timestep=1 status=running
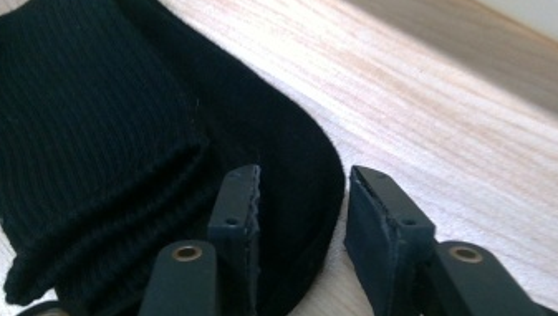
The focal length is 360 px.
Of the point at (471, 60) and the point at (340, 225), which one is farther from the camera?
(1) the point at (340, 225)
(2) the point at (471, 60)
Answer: 2
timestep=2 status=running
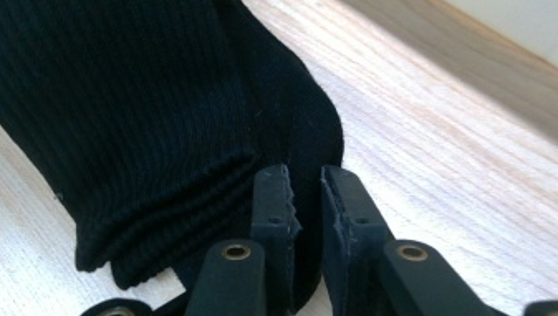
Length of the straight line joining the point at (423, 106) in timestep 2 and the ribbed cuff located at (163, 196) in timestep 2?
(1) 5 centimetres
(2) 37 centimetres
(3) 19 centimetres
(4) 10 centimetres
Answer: 4
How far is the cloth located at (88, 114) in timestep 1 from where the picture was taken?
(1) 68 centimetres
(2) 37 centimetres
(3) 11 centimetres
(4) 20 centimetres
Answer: 3
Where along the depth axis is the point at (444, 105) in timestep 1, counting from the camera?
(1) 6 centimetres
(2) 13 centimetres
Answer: 2
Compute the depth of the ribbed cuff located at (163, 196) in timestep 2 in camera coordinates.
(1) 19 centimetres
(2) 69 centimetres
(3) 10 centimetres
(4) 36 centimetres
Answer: 3
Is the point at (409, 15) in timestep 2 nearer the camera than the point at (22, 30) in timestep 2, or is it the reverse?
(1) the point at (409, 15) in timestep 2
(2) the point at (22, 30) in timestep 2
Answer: 2
